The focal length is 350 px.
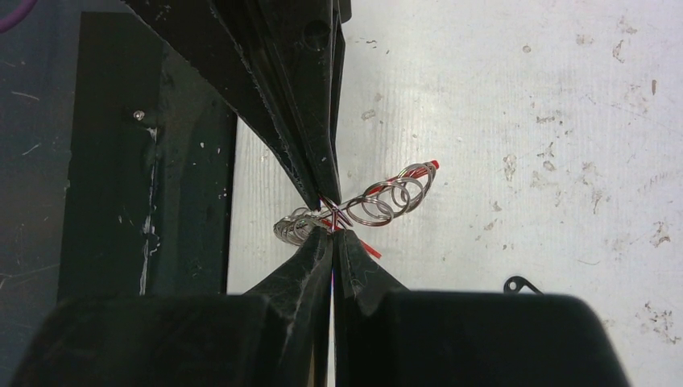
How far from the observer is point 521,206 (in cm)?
28.4

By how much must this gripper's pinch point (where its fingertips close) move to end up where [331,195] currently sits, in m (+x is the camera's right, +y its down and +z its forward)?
(0.000, -0.017, 0.003)

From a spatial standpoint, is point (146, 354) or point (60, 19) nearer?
point (146, 354)

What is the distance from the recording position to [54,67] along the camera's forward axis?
0.958 ft

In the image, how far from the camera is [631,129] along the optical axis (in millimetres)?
287

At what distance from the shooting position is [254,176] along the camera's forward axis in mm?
288

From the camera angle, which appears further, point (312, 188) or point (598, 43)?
point (598, 43)

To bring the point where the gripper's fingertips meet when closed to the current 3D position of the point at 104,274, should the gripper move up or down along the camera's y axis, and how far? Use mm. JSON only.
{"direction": "down", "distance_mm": 48}

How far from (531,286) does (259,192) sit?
0.755 ft

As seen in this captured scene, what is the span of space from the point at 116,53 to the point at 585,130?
39.7 cm

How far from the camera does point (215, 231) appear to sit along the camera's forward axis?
11.23 inches

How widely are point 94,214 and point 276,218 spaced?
150 millimetres

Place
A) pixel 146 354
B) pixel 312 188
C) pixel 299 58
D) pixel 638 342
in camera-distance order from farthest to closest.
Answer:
pixel 638 342
pixel 312 188
pixel 299 58
pixel 146 354

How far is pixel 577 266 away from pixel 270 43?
11.71 inches

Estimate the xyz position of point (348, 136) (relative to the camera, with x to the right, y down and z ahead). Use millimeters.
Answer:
(8, -46, 288)

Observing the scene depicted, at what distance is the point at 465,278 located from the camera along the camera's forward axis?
0.281m

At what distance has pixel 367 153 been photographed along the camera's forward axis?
0.943 feet

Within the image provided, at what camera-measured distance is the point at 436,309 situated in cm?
3.3

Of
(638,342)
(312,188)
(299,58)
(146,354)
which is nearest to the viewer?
(146,354)

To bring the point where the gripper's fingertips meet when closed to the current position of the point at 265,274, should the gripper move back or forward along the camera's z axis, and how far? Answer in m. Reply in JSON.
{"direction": "forward", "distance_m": 0.134}

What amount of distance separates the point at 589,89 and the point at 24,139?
474 mm

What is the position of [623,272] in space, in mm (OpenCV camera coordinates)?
(231, 64, 280)

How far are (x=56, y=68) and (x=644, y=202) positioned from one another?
0.503 m

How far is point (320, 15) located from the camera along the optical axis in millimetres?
96

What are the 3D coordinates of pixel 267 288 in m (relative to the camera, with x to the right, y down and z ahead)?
(-0.017, 0.022, 0.083)

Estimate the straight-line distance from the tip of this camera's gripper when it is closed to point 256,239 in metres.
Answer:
0.151
